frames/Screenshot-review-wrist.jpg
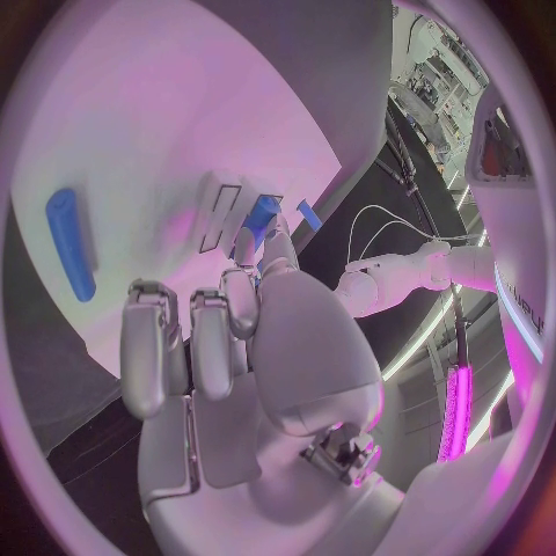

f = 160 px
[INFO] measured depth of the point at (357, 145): 10 in
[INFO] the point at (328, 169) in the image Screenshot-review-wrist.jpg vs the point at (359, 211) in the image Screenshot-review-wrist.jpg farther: the point at (359, 211) in the image Screenshot-review-wrist.jpg
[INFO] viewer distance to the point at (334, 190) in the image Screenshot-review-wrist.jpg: 15 in
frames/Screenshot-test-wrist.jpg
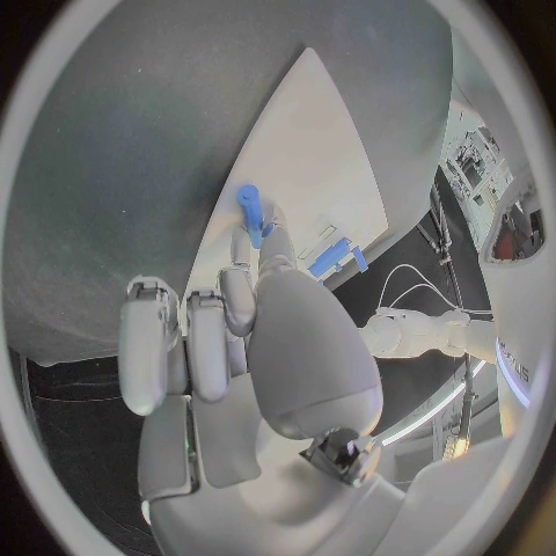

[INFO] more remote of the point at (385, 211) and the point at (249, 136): the point at (385, 211)
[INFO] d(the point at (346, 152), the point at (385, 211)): 8 in
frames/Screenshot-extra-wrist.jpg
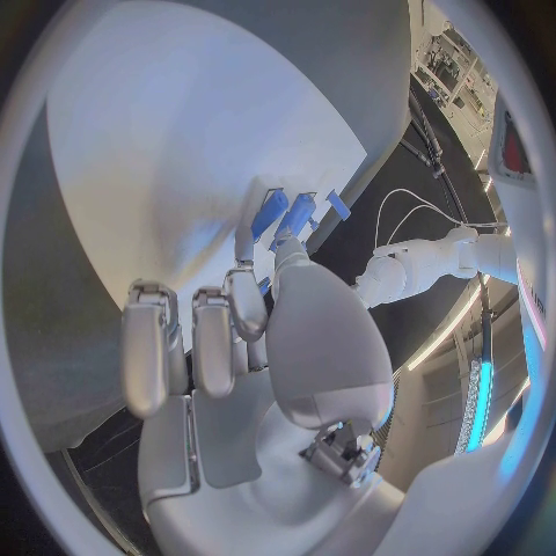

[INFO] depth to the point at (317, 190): 8 in
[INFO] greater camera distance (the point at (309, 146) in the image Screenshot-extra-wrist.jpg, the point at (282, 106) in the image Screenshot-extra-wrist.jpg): the point at (309, 146) in the image Screenshot-extra-wrist.jpg
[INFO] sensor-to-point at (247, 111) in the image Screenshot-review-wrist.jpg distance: 3 in
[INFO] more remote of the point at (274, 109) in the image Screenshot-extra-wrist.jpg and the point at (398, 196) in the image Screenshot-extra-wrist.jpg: the point at (398, 196) in the image Screenshot-extra-wrist.jpg
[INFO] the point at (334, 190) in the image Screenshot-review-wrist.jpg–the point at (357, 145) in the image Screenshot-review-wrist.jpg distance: 6 in
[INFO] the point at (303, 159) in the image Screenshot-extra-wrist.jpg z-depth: 5 in
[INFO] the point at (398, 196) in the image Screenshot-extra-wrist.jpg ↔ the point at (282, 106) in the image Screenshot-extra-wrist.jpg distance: 29 in
